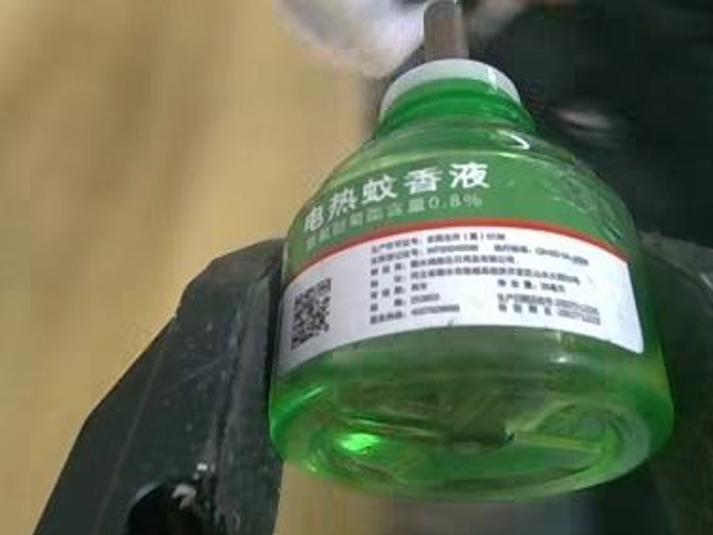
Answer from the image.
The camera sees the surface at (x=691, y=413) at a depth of 2.8 inches.
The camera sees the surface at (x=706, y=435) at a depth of 2.7 inches.
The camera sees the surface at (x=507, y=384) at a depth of 2.6 inches.
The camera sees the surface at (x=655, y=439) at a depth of 2.9 inches.
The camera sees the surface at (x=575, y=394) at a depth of 2.6 inches.
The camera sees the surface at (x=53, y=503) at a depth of 2.4 inches.
